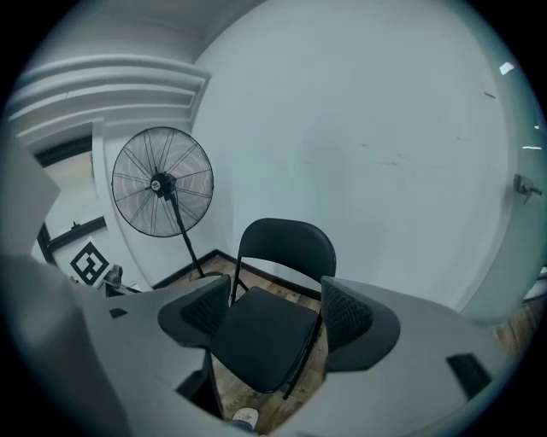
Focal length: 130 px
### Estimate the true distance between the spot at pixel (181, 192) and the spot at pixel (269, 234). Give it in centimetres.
The distance separating the spot at pixel (181, 192) and the spot at pixel (269, 234) is roughly 73.8 cm.

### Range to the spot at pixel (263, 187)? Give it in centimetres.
The depth of the spot at pixel (263, 187) is 84.1 cm.

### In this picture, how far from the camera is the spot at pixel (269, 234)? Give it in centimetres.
The distance between the lens and the spot at pixel (269, 234) is 53.2 cm.

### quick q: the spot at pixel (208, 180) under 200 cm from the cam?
Yes

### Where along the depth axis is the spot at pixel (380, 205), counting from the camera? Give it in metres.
The range from the camera to the spot at pixel (380, 205) is 0.495 m.

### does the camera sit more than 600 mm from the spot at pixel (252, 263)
Yes

